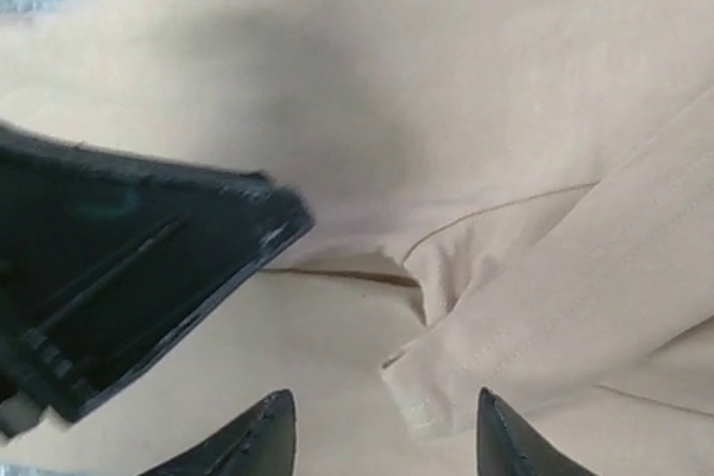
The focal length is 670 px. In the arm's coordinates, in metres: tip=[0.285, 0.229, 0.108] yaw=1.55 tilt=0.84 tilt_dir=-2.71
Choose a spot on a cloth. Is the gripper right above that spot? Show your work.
Cloth: pixel (613, 171)
Where the gripper would land: (495, 356)
Offset right in the picture ~ 0.032 m
Offset up in the picture ~ 0.059 m
Picture right, in the arm's axes = (cos(yaw), sin(yaw)) = (cos(1.55), sin(1.55)) = (0.021, 1.000)
Picture up, in the arm's axes = (-sin(yaw), cos(yaw)) = (-1.000, 0.021)
Move = offset right * picture right + offset up * picture up = 0.032 * (0.021, 1.000) + 0.059 * (-1.000, 0.021) = (-0.058, 0.033) m
Target = tip + move = (0.285, 0.229) + (-0.058, 0.033) = (0.227, 0.262) m
Distance to move = sqrt((-0.058)**2 + 0.033**2) = 0.067 m
Lined up (within 0.02 m)? 0.067 >= 0.02, so no
